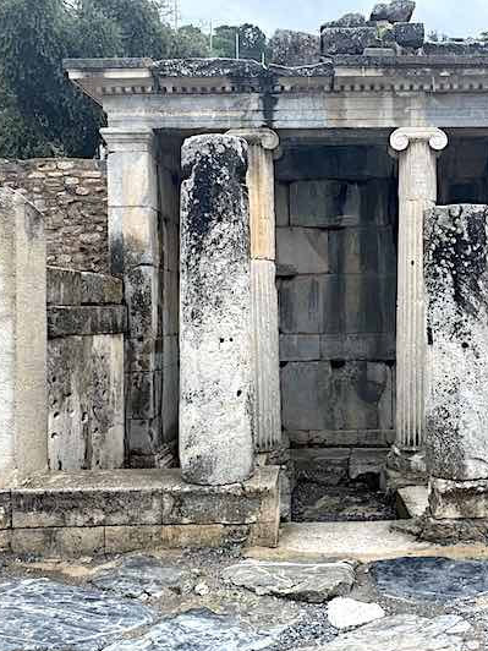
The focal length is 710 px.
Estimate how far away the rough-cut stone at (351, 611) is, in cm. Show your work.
Edge pixels: (326, 614), (384, 610)
True size ≈ 31.8 cm
Size in the image = √((384 − 326)² + (614 − 610)²) = 58 px
Depth = focal length × true size ÷ size in the image = 710 × 31.8 ÷ 58 = 389.3 cm
